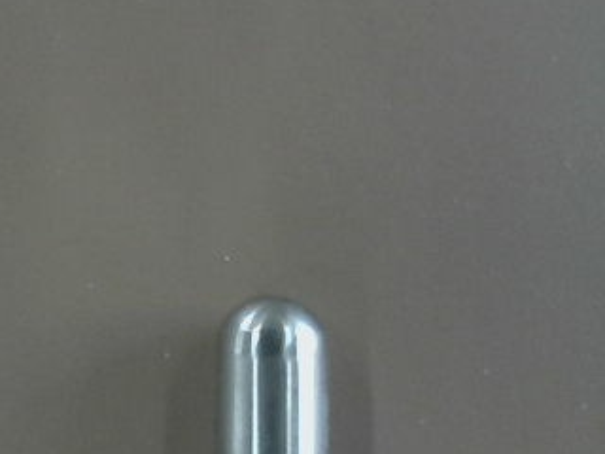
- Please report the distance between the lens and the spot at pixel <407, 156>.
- The z-distance from the camera to the spot at pixel <407, 156> is 212 mm.
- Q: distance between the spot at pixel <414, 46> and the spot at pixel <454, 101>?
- In the real scene, the spot at pixel <414, 46> and the spot at pixel <454, 101> are separated by 16 mm, point to point.
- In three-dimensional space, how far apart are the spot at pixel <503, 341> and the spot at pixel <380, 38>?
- The direct distance between the spot at pixel <503, 341> and the spot at pixel <380, 38> works out to 76 mm.
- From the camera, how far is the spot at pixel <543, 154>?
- In this image, the depth of the spot at pixel <543, 154> is roughly 214 mm.
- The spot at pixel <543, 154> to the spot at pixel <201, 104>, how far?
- The distance from the spot at pixel <543, 154> to the spot at pixel <201, 104> is 81 mm.
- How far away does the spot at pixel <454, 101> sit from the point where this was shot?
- The depth of the spot at pixel <454, 101> is 214 mm.
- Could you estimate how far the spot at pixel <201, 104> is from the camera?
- The camera depth at the spot at pixel <201, 104> is 210 mm.
